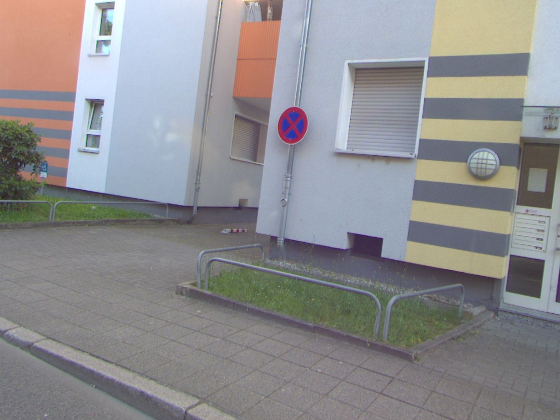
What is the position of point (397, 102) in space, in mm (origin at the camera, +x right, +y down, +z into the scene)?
(1791, -1572, 6707)

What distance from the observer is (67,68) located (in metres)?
14.1

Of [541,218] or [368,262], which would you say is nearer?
[541,218]

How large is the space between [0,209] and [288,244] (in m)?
6.34

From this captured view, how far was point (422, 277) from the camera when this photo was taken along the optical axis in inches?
247

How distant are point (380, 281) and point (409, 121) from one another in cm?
230

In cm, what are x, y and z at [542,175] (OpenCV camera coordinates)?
(348, -44, 580)

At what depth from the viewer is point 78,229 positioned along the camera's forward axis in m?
9.56

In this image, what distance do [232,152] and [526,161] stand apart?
9585mm

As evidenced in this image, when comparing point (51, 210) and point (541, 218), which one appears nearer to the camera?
point (541, 218)

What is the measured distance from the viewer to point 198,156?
1216cm

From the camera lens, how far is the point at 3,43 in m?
15.5

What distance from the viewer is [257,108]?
47.8ft

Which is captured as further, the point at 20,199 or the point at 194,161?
the point at 194,161

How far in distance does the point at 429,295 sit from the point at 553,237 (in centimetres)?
174

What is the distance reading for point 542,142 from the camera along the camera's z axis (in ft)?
18.9

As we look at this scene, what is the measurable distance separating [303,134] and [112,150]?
8.09 metres

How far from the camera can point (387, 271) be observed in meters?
6.58

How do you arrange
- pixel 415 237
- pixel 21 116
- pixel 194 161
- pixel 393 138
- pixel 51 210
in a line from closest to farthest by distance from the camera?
pixel 415 237, pixel 393 138, pixel 51 210, pixel 194 161, pixel 21 116

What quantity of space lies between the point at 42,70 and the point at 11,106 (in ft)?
5.90

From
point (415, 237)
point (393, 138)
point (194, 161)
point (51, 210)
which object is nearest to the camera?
point (415, 237)

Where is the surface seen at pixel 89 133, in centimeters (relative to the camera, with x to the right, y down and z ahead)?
(-580, -225, 1384)

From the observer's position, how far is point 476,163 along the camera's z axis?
18.8 ft
